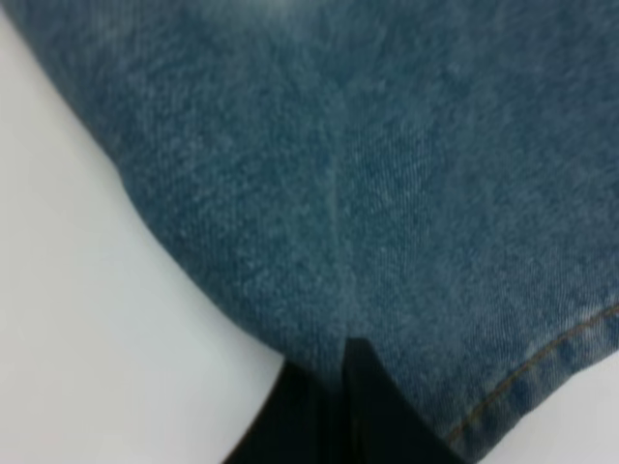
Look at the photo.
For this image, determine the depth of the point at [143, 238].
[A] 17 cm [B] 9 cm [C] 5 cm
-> [A] 17 cm
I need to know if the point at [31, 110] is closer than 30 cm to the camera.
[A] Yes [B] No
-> [A] Yes
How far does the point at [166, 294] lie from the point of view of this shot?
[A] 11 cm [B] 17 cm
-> [B] 17 cm
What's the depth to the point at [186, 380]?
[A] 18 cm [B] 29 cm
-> [A] 18 cm
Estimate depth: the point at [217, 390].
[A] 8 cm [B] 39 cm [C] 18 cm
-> [C] 18 cm
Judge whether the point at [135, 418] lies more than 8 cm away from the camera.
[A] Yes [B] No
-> [A] Yes
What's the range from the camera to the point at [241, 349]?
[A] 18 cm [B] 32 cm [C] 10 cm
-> [A] 18 cm
